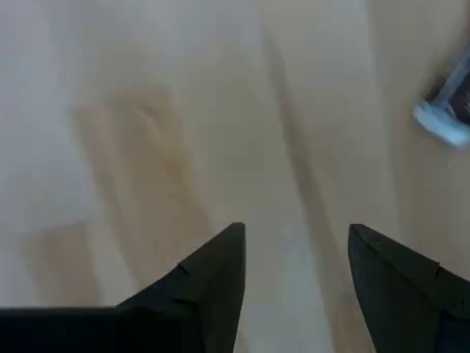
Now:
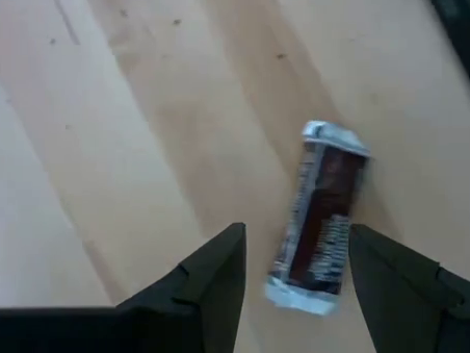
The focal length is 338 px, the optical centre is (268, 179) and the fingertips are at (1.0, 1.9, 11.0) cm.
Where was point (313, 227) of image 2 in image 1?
out of view
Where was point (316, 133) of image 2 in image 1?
out of view
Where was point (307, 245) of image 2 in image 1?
out of view
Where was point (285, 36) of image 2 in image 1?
out of view
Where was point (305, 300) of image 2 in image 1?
[449, 130]
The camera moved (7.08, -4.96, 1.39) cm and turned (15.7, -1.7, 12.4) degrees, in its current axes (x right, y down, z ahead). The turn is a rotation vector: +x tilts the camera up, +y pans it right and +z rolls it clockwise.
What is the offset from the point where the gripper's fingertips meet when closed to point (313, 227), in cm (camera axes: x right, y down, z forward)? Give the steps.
In image 1: out of view, so can't triangulate
Depth ≈ 13.8 cm
Right of the camera = (x - centre x) * depth / focal length = (313 - 268) * 13.8 / 338 = 1.8 cm
Down from the camera = (y - centre y) * depth / focal length = (227 - 179) * 13.8 / 338 = 2.0 cm
Offset = (right, down, depth) - fingertips = (1.8, 2.0, 13.8) - (1.0, 1.9, 11.0) = (0.8, 0.1, 2.8) cm
Would the fingertips close on that exact spot? no
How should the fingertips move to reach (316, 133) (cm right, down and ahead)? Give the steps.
In image 1: out of view, so can't triangulate
Depth ≈ 14.3 cm
Right of the camera = (x - centre x) * depth / focal length = (316 - 268) * 14.3 / 338 = 2.0 cm
Down from the camera = (y - centre y) * depth / focal length = (133 - 179) * 14.3 / 338 = -1.9 cm
Offset = (right, down, depth) - fingertips = (2.0, -1.9, 14.3) - (1.0, 1.9, 11.0) = (1.0, -3.8, 3.3) cm
Would the fingertips close on that exact spot? no
